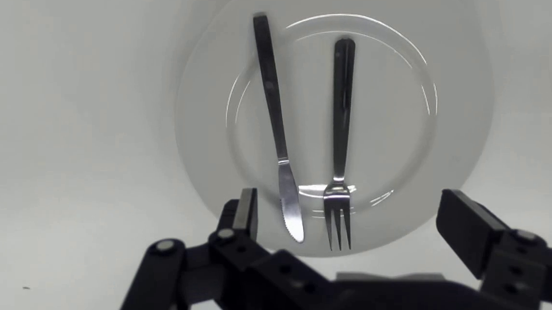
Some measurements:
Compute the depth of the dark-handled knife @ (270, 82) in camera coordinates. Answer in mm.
255 mm
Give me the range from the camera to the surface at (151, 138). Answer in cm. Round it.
30 cm
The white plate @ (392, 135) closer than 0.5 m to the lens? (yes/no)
yes
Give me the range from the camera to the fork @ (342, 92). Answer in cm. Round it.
27 cm
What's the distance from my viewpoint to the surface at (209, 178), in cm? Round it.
29 cm
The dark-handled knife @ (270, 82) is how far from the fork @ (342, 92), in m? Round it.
0.06 m
